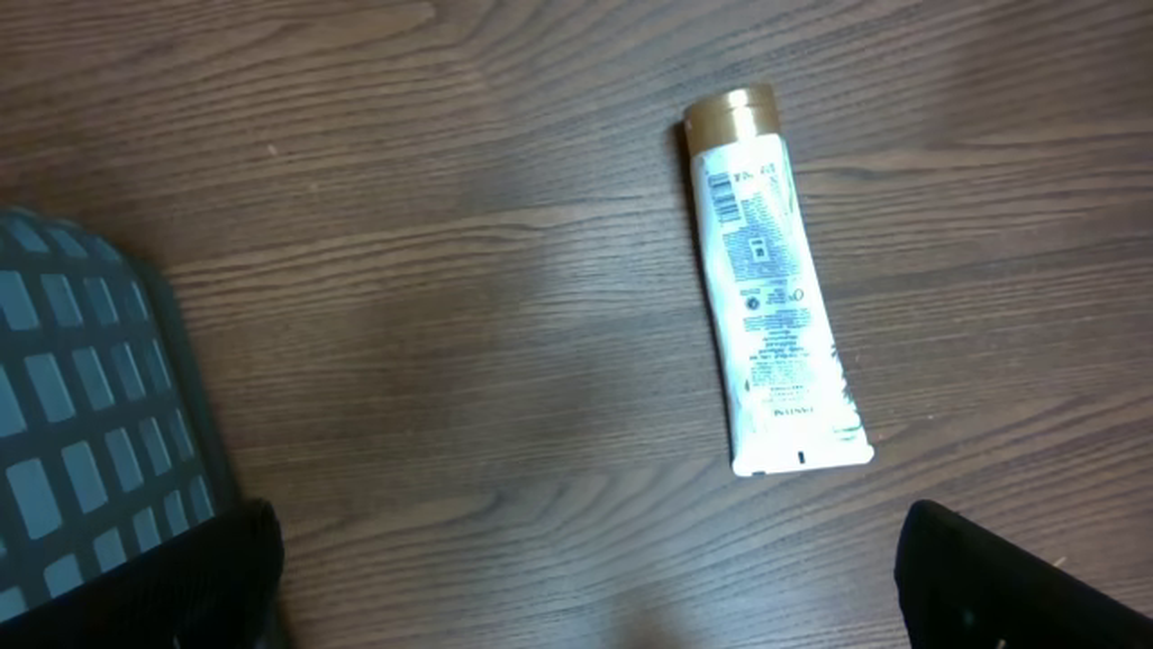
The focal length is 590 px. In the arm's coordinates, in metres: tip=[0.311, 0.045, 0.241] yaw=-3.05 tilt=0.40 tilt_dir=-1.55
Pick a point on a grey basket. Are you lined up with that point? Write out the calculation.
Grey basket: at (90, 433)
Going straight down, the gripper lands at: (565, 359)
Gap right in the picture ≈ -0.183 m
Gap up in the picture ≈ -0.015 m
Picture right, in the arm's axes = (cos(yaw), sin(yaw)) = (cos(-3.05), sin(-3.05)) = (-0.996, -0.091)
Picture up, in the arm's axes = (-sin(yaw), cos(yaw)) = (0.091, -0.996)
Move = gap right × picture right + gap up × picture up = -0.183 × (-0.996, -0.091) + (-0.015) × (0.091, -0.996) = (0.181, 0.032) m
Goal = tip + move = (0.311, 0.045) + (0.181, 0.032) = (0.492, 0.077) m
Length of the move = √(0.181² + 0.032²) = 0.184 m
Lined up (within 0.02 m)? 0.184 ≥ 0.02, so no
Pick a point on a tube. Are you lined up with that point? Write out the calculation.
Tube: at (770, 289)
Going straight down, the gripper lands at: (565, 359)
Gap right in the picture ≈ 0.106 m
Gap up in the picture ≈ 0.042 m
Picture right, in the arm's axes = (cos(yaw), sin(yaw)) = (cos(-3.05), sin(-3.05)) = (-0.996, -0.091)
Picture up, in the arm's axes = (-sin(yaw), cos(yaw)) = (0.091, -0.996)
Move = gap right × picture right + gap up × picture up = 0.106 × (-0.996, -0.091) + 0.042 × (0.091, -0.996) = (-0.102, -0.051) m
Goal = tip + move = (0.311, 0.045) + (-0.102, -0.051) = (0.209, -0.006) m
Length of the move = √((-0.102)² + (-0.051)²) = 0.114 m
Lined up (within 0.02 m)? 0.114 ≥ 0.02, so no
